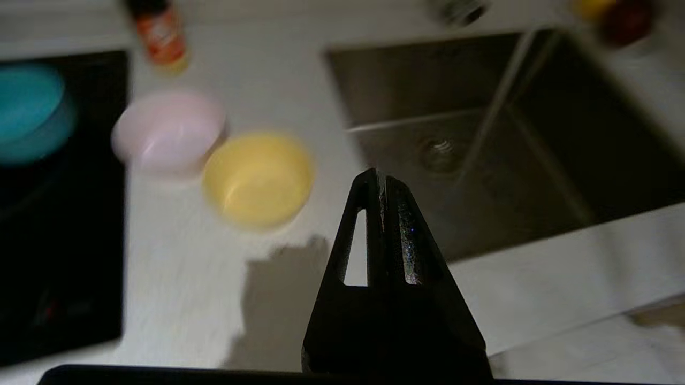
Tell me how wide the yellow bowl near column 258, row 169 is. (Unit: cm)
roughly 12.8 cm
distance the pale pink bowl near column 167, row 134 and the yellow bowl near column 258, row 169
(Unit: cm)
roughly 13.9 cm
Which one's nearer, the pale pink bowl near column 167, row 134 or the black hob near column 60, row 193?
the black hob
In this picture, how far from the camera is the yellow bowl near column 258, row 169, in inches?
roughly 17.5 in
